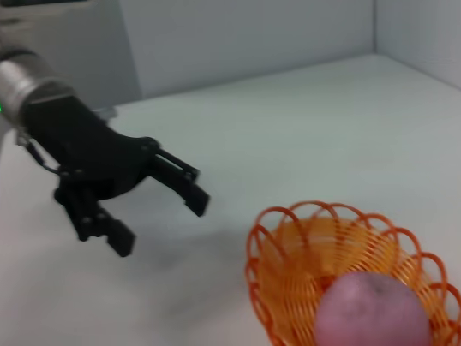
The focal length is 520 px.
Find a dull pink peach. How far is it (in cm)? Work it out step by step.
Position in the image: (373, 312)
Edges: (318, 308), (423, 308)
Span in pixels = 423 − 318 = 105 px
Real span ≈ 5.9 cm
Distance = focal length × real span ÷ span in pixels = 520 × 5.9 ÷ 105 = 29.2 cm
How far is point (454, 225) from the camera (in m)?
0.443
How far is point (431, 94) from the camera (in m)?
0.701
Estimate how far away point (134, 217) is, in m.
0.507
